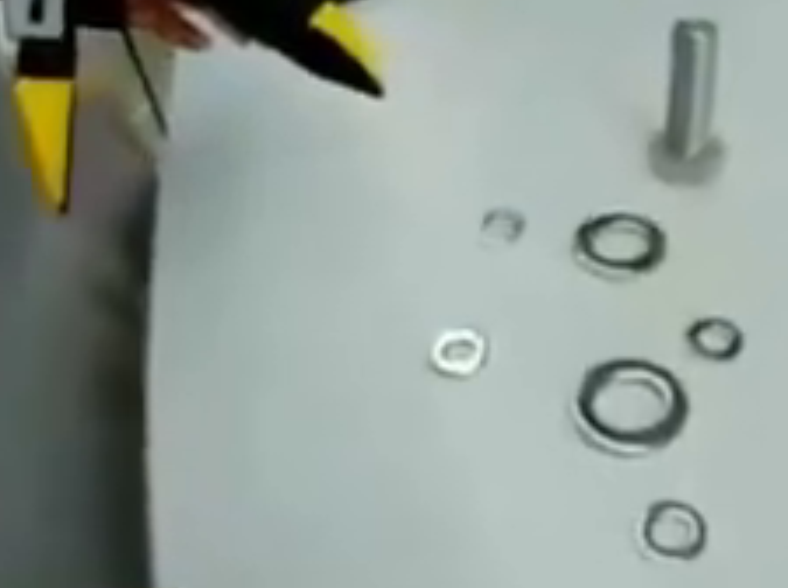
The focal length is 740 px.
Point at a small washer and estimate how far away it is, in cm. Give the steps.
Position in the image: (625, 243)
Edges: (576, 246), (663, 246)
Size in the image = 663 - 576 = 87 px
Actual size: about 3.4 cm
Depth = focal length * actual size / size in the image = 740 * 3.4 / 87 = 28.9 cm
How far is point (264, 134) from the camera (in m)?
0.37
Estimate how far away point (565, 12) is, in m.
0.46
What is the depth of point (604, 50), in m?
0.42
